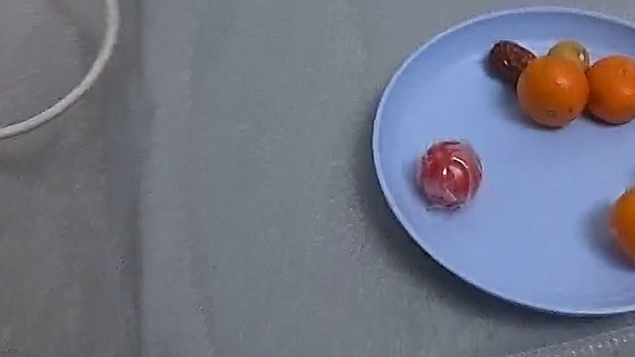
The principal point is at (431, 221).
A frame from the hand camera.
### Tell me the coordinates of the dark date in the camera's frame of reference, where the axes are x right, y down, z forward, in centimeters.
5.6, -8.2, 38.5

